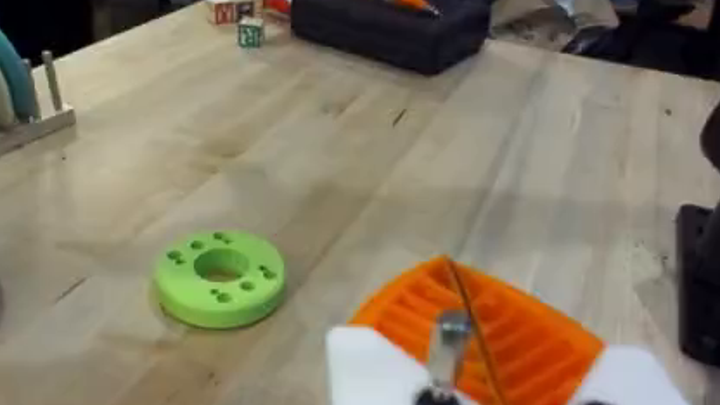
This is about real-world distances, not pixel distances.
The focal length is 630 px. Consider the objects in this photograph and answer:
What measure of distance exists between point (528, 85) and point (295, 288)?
495 millimetres

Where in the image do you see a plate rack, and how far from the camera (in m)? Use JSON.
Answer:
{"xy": [11, 139], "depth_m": 0.558}

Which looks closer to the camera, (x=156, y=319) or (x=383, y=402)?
(x=383, y=402)

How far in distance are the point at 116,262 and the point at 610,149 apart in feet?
1.632

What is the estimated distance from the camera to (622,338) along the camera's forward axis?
43.0cm

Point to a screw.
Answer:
(447, 353)

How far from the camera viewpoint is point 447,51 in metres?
0.819

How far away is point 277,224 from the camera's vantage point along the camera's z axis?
0.501 meters

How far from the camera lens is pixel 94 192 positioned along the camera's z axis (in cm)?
51.3

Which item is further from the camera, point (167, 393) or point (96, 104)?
point (96, 104)

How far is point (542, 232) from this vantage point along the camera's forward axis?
1.740ft

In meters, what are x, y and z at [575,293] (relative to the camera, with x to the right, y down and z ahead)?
(0.154, 0.066, 0.466)

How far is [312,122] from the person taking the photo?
66.8 centimetres

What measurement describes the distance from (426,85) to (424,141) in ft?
0.495

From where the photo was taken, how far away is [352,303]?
429 millimetres

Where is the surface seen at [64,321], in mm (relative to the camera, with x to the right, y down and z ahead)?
(-188, 75, 383)

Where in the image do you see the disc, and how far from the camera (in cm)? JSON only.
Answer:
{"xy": [218, 276], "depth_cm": 42.9}

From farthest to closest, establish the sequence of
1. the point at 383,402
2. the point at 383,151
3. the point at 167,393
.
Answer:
the point at 383,151 → the point at 167,393 → the point at 383,402

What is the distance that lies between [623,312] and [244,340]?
0.867ft

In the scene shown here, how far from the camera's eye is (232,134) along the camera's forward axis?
24.69 inches
